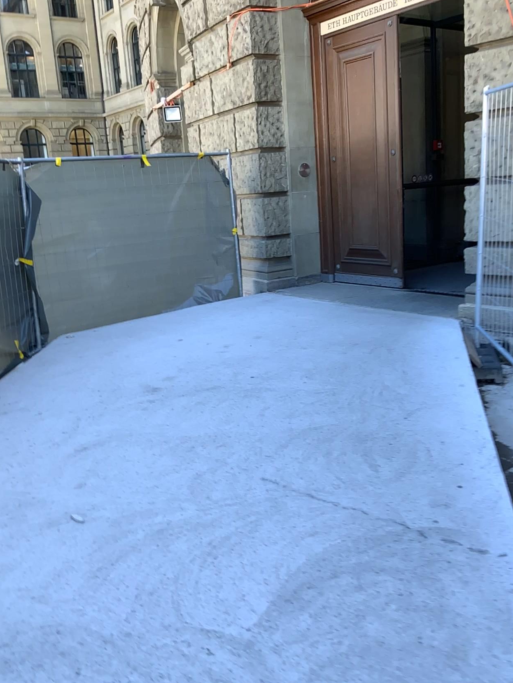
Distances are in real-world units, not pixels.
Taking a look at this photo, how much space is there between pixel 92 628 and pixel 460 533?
143 centimetres

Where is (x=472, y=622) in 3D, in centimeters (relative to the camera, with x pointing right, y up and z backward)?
(71, -92, -216)

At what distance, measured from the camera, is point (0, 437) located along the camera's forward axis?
4.08 m

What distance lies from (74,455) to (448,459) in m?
2.00

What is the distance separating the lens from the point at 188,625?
226cm

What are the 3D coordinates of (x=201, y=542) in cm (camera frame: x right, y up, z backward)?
(-23, -83, -274)

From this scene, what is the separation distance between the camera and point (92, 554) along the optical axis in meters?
2.72

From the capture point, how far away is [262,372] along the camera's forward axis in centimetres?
481

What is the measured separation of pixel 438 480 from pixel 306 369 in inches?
72.8

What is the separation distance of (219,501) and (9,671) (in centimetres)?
115

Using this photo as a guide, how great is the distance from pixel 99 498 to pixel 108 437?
2.46 feet

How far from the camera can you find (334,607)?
7.49ft

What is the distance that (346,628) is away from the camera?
218 cm

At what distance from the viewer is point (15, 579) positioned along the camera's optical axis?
8.55 ft

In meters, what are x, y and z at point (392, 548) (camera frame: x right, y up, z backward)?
(0.53, -0.81, -2.58)

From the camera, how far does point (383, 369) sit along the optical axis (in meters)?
4.60

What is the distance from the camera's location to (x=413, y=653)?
80.7 inches
